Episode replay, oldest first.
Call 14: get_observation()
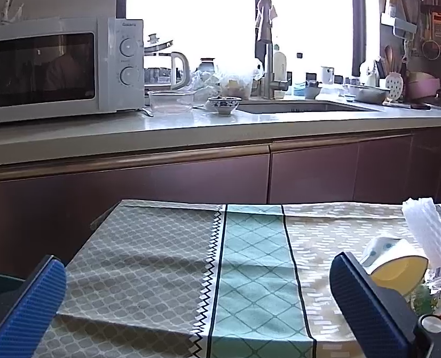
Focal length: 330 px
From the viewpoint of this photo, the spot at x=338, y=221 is 19.0 inches away.
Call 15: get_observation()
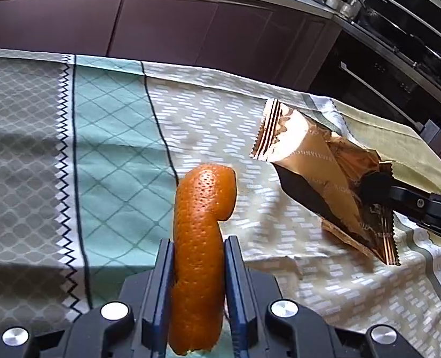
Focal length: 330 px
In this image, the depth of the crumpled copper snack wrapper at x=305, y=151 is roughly 7.3 inches.
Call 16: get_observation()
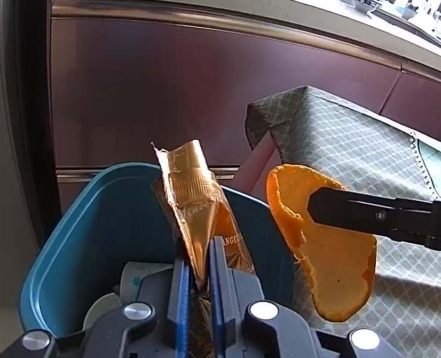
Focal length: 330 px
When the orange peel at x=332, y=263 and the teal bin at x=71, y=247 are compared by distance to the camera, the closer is the orange peel.
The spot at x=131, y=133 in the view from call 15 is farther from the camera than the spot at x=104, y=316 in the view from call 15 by 9.0 inches.
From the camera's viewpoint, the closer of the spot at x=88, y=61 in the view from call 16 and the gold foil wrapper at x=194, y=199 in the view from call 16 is the gold foil wrapper at x=194, y=199 in the view from call 16.
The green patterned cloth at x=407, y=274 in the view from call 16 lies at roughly 8.7 inches from the camera.
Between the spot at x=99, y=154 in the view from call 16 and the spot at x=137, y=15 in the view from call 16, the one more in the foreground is the spot at x=137, y=15 in the view from call 16.
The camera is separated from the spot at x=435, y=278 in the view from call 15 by 13.6 inches.
